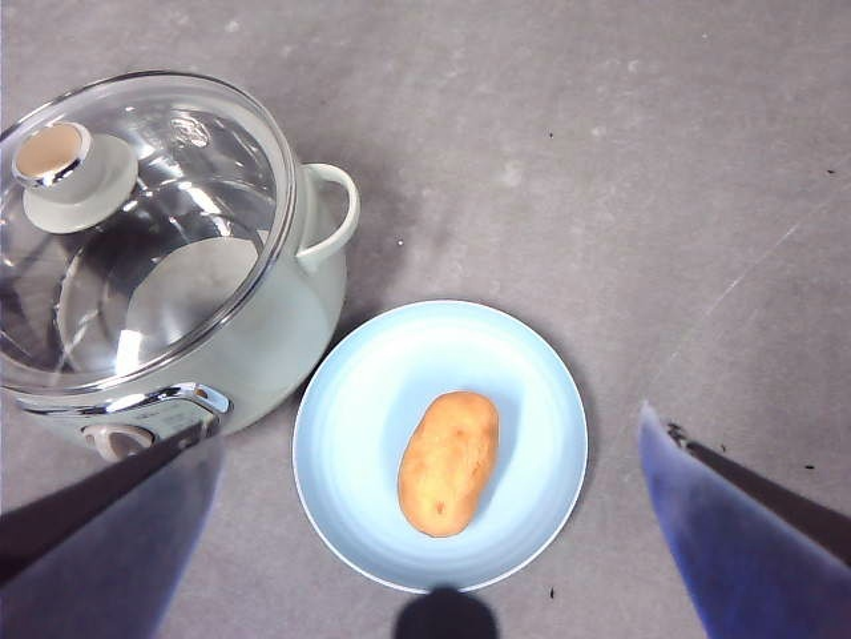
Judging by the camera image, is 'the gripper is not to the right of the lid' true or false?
False
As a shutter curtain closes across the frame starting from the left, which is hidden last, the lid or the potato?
The potato
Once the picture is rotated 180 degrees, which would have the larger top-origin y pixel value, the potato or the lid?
The lid
